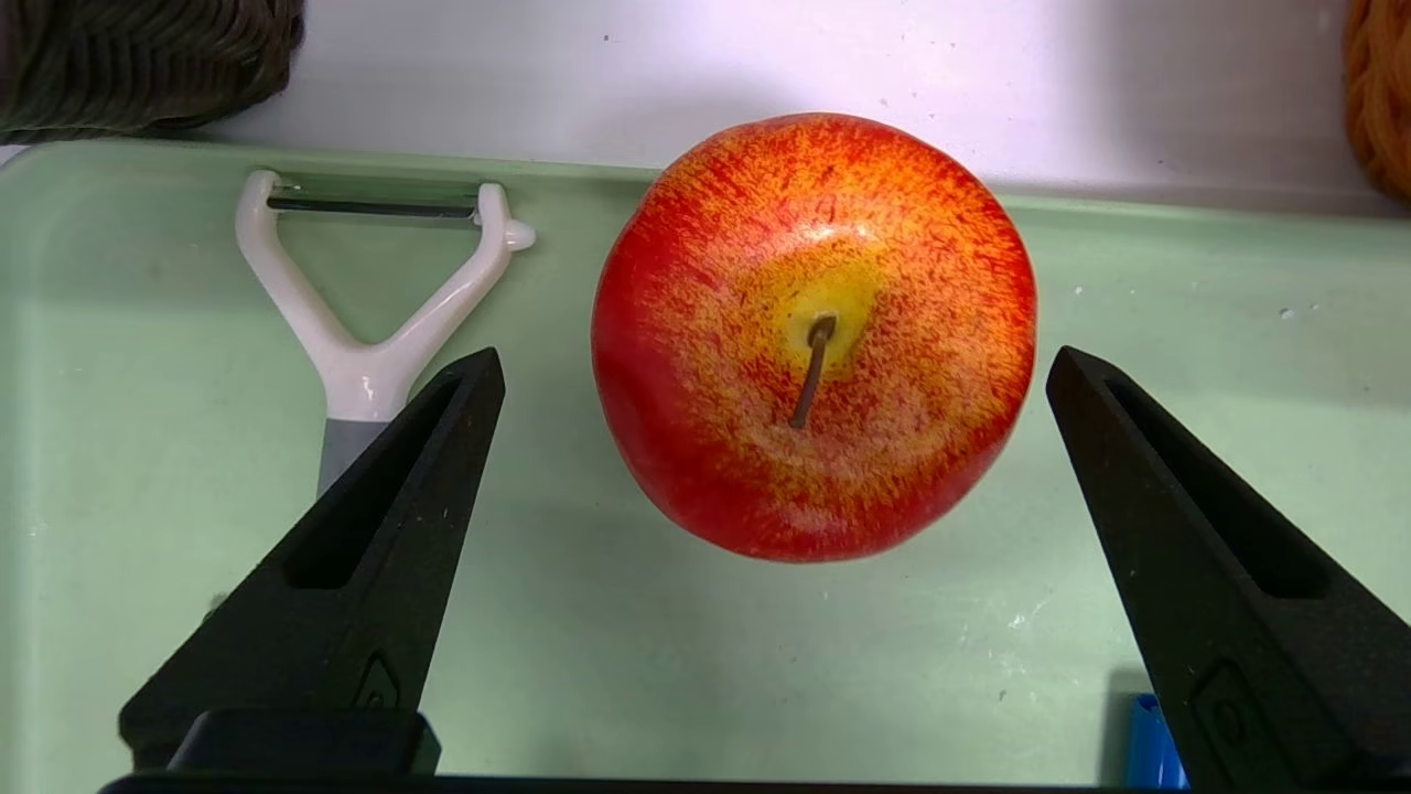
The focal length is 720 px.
the apple grasp width	7.0 cm
the apple at x=816, y=301 → the basket at x=125, y=67 length	13.3 cm
the peeler at x=369, y=373 observed depth	17.4 cm
camera depth of the apple	11.5 cm
